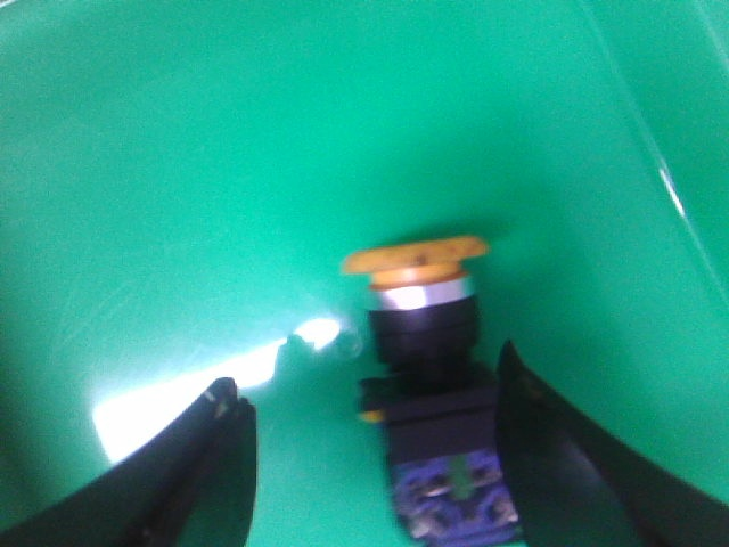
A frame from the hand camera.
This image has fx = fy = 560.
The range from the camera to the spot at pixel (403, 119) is 6.9 inches.
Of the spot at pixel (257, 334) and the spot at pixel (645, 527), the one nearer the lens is the spot at pixel (645, 527).
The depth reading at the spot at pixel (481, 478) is 5.2 inches.
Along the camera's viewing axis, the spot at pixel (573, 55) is 6.8 inches out.
